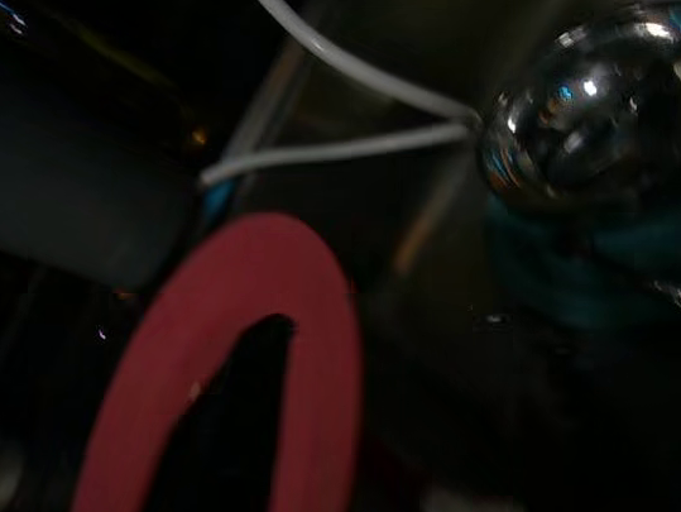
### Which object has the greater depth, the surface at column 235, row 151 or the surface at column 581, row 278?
surface at column 235, row 151

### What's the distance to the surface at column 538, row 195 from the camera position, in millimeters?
330

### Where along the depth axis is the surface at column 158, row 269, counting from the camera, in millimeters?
375

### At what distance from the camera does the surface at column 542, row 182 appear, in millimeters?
338

